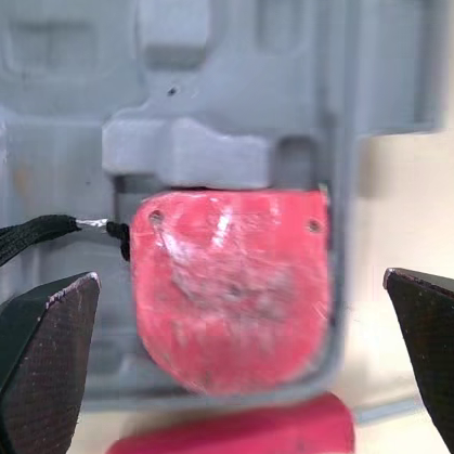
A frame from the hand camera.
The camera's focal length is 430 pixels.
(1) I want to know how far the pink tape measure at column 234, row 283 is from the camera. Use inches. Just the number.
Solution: 4.3
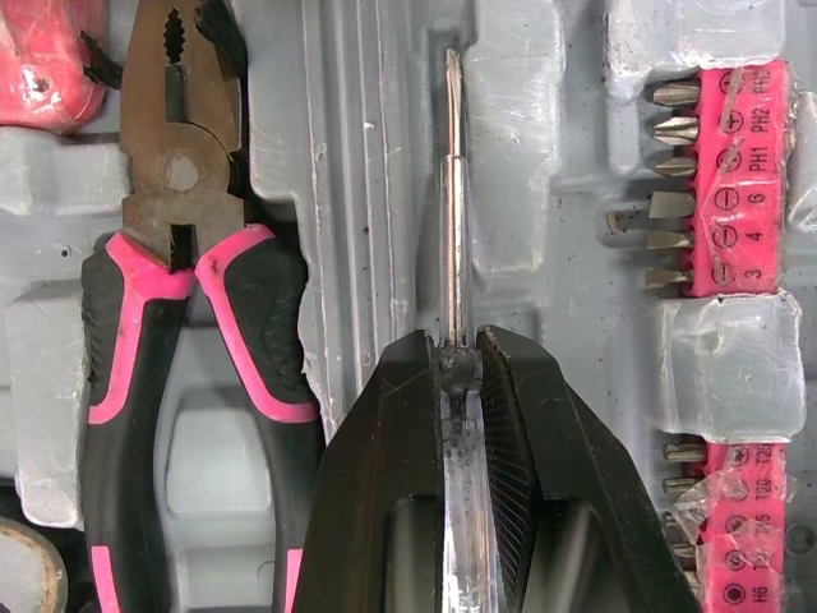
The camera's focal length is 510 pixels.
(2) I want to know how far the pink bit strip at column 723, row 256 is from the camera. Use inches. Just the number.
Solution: 4.1
